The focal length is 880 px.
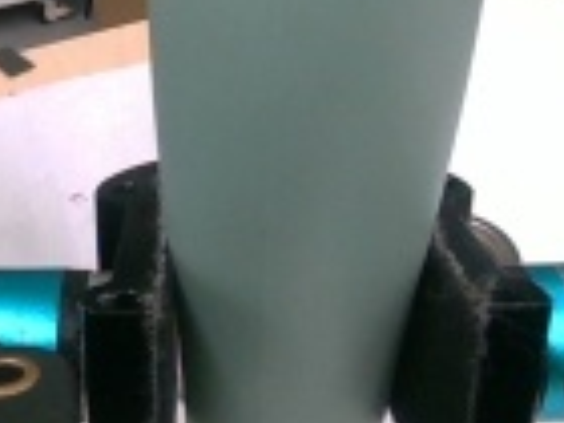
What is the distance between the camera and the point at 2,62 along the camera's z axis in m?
0.64

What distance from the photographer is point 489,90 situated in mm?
536

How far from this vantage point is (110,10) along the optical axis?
6.499ft

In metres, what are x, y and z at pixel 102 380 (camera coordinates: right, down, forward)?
(-0.016, 0.015, 0.077)

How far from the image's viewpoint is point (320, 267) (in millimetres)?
81

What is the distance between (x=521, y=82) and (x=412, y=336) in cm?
47.3

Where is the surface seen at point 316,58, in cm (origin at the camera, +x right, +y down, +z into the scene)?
(0.2, -1.2, 6.9)

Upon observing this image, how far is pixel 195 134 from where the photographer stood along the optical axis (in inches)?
3.04

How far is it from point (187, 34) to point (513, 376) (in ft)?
0.14

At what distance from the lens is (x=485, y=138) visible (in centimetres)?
49.7

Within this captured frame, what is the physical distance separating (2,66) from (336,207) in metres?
0.60

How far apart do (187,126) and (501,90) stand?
48.2 centimetres

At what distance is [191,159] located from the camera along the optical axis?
0.259ft

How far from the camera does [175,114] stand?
0.258 feet

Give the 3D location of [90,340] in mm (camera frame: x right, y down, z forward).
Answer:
(-17, 11, 76)

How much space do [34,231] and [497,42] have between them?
1.045 feet

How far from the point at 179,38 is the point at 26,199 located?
1.405ft

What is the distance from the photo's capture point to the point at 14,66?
626 mm
